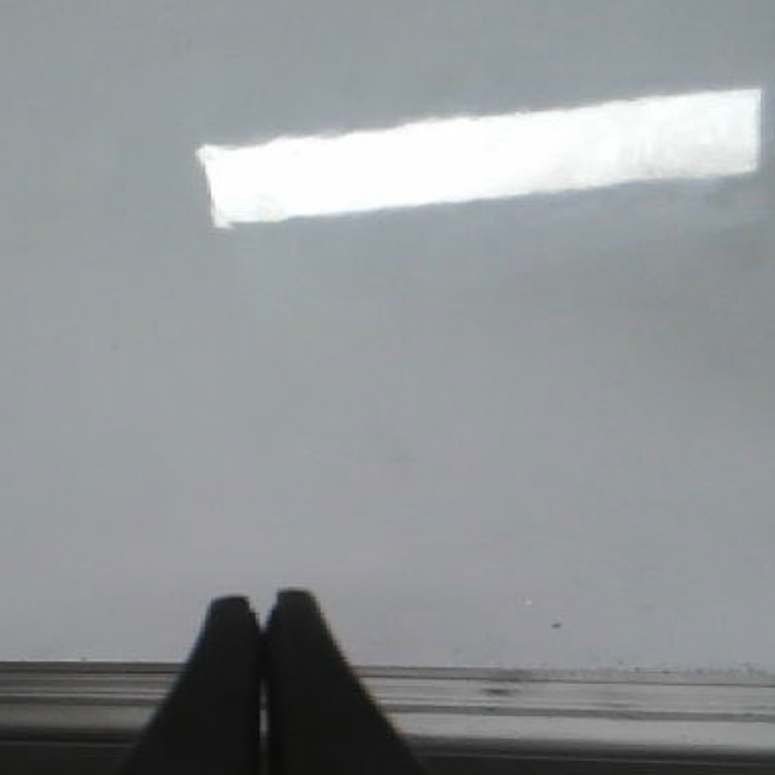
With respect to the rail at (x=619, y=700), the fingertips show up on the left side of the frame.
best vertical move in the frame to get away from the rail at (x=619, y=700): up
